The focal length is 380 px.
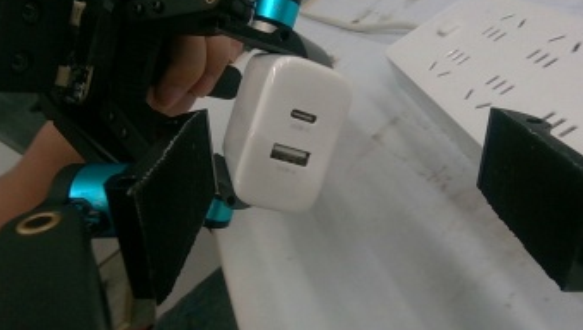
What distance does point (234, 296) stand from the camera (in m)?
0.248

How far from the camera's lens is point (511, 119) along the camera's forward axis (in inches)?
3.69

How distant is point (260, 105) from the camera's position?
0.386ft

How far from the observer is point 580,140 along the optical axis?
0.481 feet

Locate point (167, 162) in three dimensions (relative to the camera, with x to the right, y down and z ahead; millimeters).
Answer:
(-28, -1, 86)

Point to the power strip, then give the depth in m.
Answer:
(556, 59), 0.180 m

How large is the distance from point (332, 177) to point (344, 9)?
0.896 ft

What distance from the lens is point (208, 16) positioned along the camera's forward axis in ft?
0.468

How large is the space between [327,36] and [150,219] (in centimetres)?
38.6

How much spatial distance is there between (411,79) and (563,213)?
17.6 cm

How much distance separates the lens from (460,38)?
234mm

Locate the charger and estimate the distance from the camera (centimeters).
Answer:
(289,131), 12.1 centimeters

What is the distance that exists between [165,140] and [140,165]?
0.012 meters

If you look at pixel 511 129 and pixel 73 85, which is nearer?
pixel 511 129

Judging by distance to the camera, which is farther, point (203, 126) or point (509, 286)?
point (509, 286)

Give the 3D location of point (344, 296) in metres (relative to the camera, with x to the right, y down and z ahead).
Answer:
(0.029, 0.070, 0.200)

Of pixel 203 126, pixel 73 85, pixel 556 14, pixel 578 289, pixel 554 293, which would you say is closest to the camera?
pixel 578 289

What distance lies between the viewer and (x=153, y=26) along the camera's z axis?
0.156m

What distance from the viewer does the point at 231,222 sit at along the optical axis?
0.301 metres
